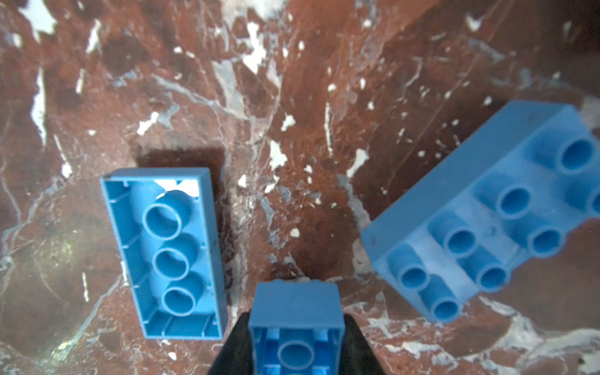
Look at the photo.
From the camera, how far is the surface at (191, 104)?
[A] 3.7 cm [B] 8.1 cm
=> [B]
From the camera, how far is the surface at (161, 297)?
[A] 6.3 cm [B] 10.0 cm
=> [B]
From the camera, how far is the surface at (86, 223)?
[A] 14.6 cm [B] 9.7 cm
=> [B]
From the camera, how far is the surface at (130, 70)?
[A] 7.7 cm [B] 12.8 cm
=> [A]
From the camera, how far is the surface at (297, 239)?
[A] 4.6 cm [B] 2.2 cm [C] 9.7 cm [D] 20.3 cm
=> [C]
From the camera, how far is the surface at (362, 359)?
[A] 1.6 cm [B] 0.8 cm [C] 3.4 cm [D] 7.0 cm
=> [D]
